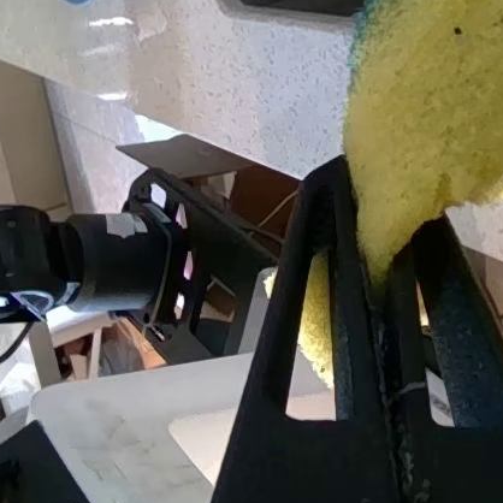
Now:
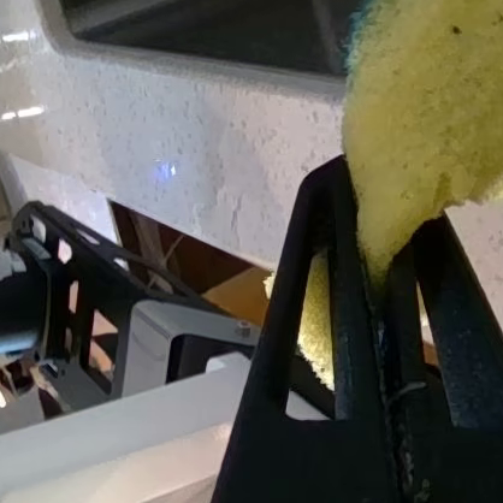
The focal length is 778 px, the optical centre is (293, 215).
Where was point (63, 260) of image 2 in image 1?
[181, 225]
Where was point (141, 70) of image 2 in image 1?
[323, 32]
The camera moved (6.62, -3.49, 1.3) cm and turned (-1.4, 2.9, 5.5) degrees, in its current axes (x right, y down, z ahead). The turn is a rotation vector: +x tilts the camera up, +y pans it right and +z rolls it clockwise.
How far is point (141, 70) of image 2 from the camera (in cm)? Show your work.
Same point in image 1: (323, 32)
Lens distortion: small
With the camera's turn undone = (323, 32) rotated by (1.4, -2.9, -5.5) degrees = (265, 12)
Disparity in x = 265 - 141 = 124 px
Pixels from centre = 265 - 293 = -28 px
Depth = (focal length * move right - pixels from centre * move ahead) / disparity = (778 * 6.62 - (-28) * 1.3) / 124 = (5150.36 - (-36.4)) / 124 = 5186.76 / 124 = 41.8 cm
